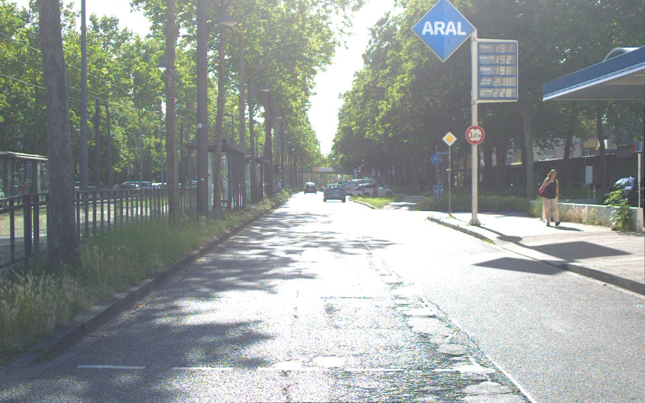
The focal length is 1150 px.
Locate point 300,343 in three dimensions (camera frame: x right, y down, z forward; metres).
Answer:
(-0.18, 1.35, 10.70)

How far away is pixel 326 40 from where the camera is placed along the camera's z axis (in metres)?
54.5

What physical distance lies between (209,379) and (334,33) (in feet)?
144

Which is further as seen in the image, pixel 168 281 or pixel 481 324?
pixel 168 281

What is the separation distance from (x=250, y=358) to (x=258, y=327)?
82.8 inches

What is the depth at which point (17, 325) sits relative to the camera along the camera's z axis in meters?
9.94

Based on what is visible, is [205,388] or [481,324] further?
[481,324]

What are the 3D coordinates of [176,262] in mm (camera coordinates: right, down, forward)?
(-2302, 1027, 18391)

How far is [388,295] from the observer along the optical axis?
15430 millimetres

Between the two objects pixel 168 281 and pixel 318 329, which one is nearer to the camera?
pixel 318 329

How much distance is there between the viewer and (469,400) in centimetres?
815

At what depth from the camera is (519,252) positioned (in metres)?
25.7

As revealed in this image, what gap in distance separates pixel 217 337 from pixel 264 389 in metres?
2.89

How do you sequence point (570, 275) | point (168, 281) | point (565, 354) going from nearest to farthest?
1. point (565, 354)
2. point (168, 281)
3. point (570, 275)

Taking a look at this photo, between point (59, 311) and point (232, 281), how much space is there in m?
6.66

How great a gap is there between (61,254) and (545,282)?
24.7 feet

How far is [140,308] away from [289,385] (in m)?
5.41

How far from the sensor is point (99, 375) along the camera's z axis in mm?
8869

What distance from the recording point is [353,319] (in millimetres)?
12702

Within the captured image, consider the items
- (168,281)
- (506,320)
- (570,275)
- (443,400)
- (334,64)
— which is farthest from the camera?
(334,64)

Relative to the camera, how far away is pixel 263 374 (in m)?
9.02

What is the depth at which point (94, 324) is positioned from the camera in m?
11.2

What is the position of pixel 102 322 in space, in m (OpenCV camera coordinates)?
(-2.18, 1.24, 11.51)
